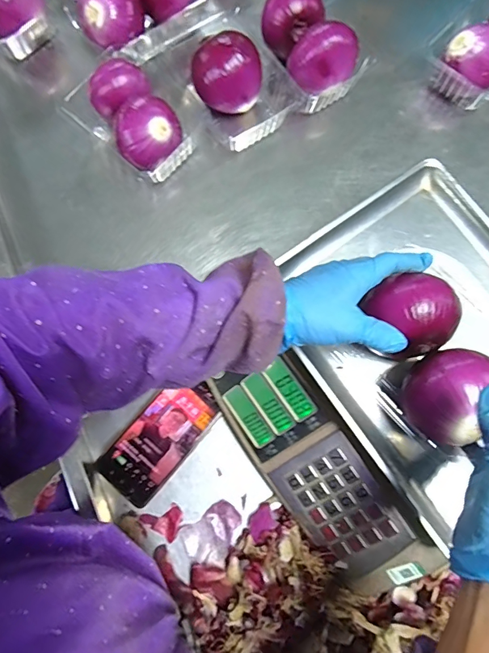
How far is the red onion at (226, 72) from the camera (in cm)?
55.0
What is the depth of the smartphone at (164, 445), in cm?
48.5
